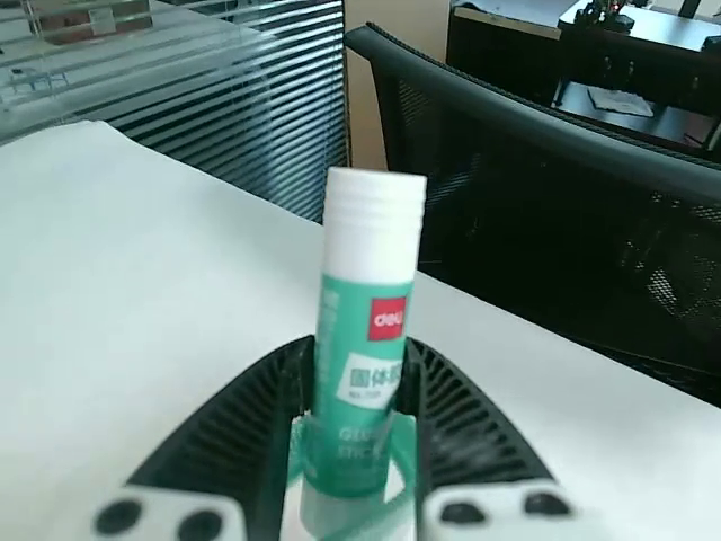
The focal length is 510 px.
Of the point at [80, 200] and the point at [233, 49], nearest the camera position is the point at [80, 200].
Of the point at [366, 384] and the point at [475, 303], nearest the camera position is the point at [366, 384].
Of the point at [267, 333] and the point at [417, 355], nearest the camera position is the point at [417, 355].
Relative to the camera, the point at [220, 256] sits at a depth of 489 mm.
